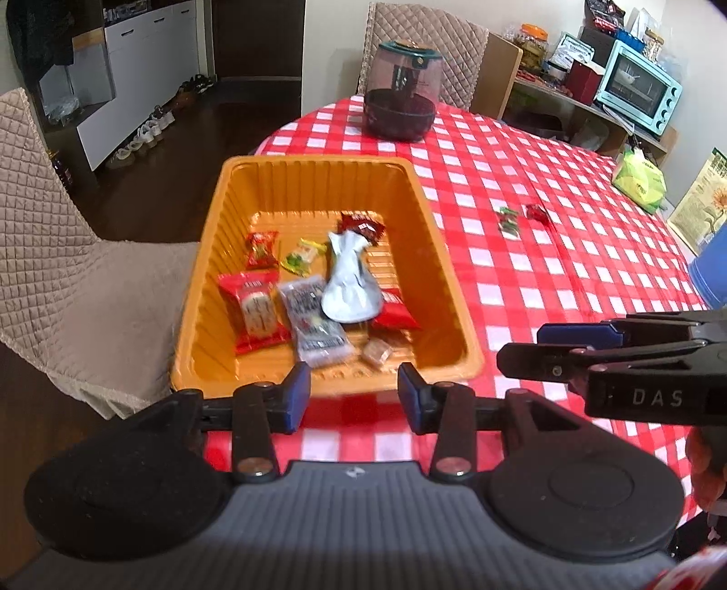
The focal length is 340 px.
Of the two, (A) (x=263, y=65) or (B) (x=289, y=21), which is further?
(A) (x=263, y=65)

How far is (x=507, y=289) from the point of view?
360 mm

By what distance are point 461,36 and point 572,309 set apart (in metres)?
1.093

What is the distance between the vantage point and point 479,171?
51.3cm

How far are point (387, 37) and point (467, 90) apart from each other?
14.19 inches

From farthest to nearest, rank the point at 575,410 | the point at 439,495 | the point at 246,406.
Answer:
the point at 575,410 → the point at 246,406 → the point at 439,495

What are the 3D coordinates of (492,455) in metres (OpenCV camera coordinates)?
(0.117, 0.143, 0.244)

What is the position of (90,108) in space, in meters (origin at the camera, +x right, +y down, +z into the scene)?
(-1.622, -1.093, 1.373)

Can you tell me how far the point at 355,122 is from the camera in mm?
572

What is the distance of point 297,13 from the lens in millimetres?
2100

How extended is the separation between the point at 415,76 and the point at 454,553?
54.6 cm

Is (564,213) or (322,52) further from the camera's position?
(322,52)

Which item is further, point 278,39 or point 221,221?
point 278,39

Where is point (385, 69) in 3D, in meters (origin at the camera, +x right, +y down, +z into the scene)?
(0.047, -0.337, 0.447)

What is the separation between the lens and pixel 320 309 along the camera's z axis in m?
0.293

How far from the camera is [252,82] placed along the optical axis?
2.567 meters

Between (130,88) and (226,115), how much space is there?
2.526ft

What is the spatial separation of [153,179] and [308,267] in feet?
5.791

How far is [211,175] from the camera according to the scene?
163.4 centimetres

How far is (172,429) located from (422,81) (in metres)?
0.537

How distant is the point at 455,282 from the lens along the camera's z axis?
10.67 inches

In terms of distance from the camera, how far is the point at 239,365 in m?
0.276

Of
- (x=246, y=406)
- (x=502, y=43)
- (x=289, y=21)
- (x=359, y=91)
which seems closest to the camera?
(x=246, y=406)
